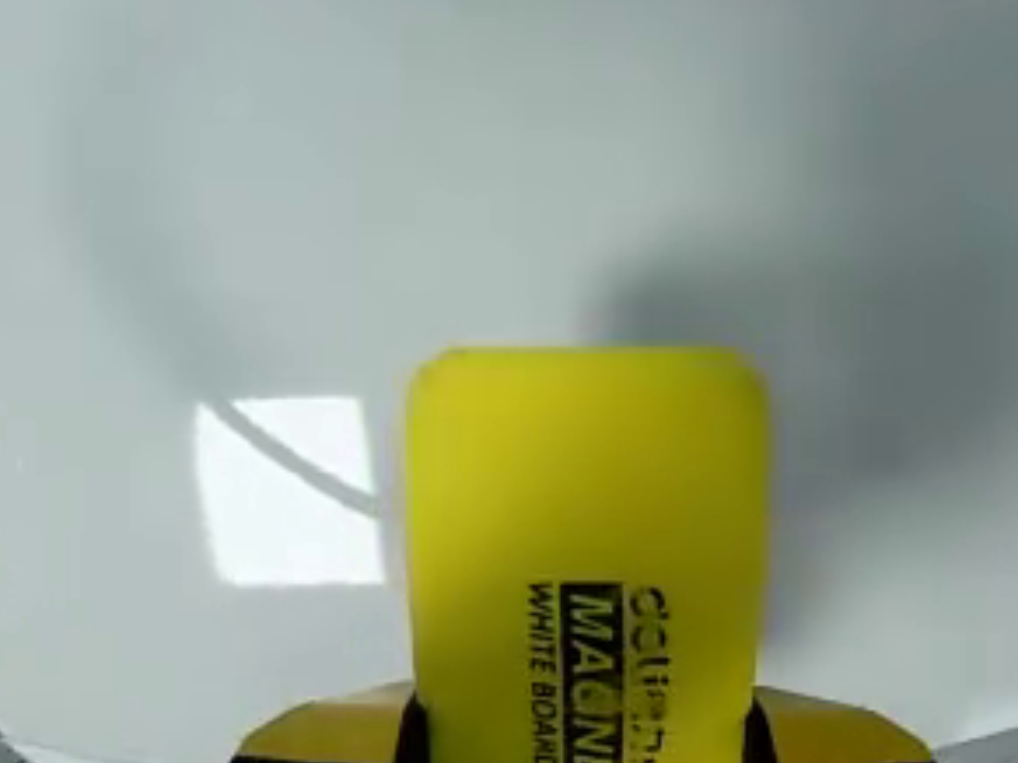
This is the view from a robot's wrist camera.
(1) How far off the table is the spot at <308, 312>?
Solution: Its height is 0 mm.
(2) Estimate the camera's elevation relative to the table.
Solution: It's 185 mm up.
